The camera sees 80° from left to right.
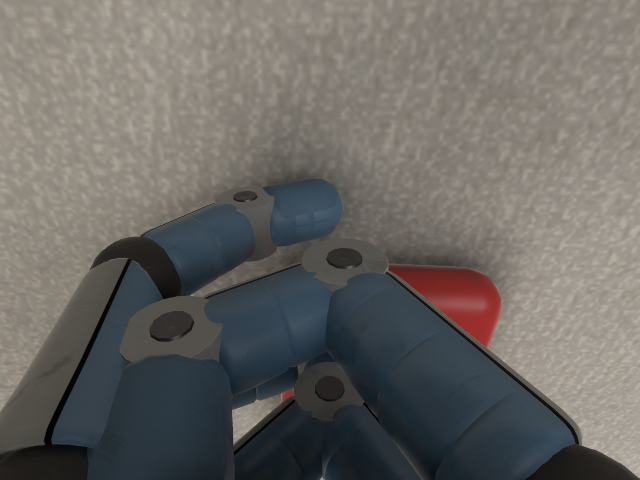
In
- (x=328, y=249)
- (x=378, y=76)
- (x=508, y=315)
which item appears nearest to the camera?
(x=328, y=249)

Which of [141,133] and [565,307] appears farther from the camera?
[565,307]

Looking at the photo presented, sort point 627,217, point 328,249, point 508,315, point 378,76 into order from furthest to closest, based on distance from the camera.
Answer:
point 508,315 > point 627,217 > point 378,76 > point 328,249

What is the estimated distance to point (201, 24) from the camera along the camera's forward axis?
10.0cm

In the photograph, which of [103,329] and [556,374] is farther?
[556,374]

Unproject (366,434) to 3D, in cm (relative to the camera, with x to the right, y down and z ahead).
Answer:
(1.0, 4.2, 8.2)

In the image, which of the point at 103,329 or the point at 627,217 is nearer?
the point at 103,329

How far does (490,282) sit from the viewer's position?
0.407ft

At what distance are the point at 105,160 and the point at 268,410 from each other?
12.8 centimetres

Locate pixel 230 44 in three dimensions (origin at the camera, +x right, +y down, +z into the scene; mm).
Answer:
(-24, -52, 102)

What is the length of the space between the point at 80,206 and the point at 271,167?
0.066 metres

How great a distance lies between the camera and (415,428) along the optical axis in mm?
50

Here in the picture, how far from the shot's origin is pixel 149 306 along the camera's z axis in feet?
0.212

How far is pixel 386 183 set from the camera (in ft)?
0.398

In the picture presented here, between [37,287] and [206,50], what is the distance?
110mm

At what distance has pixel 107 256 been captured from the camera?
78 mm

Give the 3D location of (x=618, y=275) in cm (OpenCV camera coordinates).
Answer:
(10.9, 1.3, 13.9)

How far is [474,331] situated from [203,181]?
9.9 cm

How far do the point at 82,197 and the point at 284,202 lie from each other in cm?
7.1

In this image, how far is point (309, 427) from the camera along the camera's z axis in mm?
85

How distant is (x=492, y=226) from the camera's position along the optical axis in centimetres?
12.9

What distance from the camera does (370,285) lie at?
6.7cm

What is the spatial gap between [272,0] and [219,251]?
65mm
